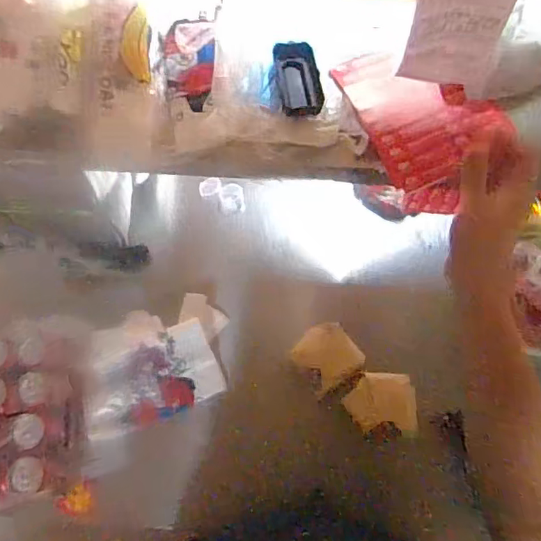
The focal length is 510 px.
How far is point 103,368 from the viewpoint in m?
0.89

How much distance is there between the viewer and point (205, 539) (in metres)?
0.86

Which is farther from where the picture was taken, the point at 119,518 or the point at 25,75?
the point at 119,518

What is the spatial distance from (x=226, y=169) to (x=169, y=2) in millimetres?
253

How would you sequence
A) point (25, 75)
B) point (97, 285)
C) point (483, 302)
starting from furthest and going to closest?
point (97, 285), point (483, 302), point (25, 75)

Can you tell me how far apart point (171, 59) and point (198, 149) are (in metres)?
0.14

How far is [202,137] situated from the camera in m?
0.60

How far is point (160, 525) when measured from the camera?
861 mm

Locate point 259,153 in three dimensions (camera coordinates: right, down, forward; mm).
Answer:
(-13, -139, 611)

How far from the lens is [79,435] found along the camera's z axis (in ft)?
2.84

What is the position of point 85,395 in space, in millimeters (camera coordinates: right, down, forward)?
(-316, 214, 874)

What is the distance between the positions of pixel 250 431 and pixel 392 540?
288 mm

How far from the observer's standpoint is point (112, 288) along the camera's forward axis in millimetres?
980

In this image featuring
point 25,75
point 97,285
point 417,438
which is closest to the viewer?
point 25,75

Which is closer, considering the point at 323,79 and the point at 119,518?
the point at 323,79

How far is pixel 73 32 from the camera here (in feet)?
2.03

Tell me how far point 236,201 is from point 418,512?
0.67 metres

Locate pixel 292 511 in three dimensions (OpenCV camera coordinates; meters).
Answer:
(0.037, 0.402, 0.853)

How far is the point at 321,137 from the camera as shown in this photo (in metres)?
0.62

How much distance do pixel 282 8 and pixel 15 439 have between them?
0.77 meters

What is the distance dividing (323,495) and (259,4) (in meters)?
0.77

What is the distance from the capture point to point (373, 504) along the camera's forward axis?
2.656 feet

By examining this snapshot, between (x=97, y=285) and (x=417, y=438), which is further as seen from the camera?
(x=97, y=285)
